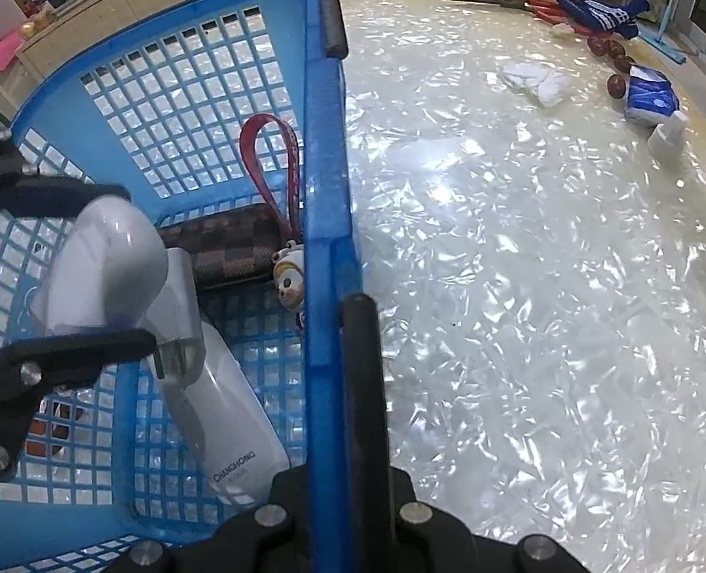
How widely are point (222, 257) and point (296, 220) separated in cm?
4.3

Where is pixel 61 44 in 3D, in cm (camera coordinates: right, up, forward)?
(-113.8, 103.1, 107.7)

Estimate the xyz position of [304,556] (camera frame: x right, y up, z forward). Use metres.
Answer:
(-0.009, -0.052, 0.065)

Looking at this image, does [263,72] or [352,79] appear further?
[352,79]

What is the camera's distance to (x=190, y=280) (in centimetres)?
17.7

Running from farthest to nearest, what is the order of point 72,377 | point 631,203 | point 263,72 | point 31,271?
point 631,203, point 263,72, point 31,271, point 72,377

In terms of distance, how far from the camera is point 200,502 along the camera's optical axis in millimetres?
178

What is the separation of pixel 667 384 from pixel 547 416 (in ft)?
0.262

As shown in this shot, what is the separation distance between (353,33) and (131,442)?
0.391m

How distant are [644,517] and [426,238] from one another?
200 millimetres

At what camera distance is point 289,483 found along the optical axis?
3.42 inches

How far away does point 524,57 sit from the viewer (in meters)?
0.294

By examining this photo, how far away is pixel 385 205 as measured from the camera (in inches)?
9.51

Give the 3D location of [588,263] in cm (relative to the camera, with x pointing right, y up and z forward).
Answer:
(13.7, 1.7, 20.6)

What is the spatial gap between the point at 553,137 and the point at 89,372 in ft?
0.987

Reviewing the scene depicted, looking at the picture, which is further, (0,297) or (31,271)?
(31,271)

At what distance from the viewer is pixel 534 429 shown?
0.174 metres

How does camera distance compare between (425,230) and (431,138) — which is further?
(431,138)

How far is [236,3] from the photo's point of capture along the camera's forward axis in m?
0.157

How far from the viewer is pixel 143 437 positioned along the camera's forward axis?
197 mm

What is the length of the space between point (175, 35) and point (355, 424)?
20.7 centimetres

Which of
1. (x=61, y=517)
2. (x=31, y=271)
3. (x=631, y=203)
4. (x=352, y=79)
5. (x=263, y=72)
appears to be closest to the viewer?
(x=61, y=517)

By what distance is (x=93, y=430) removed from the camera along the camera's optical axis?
0.567 ft
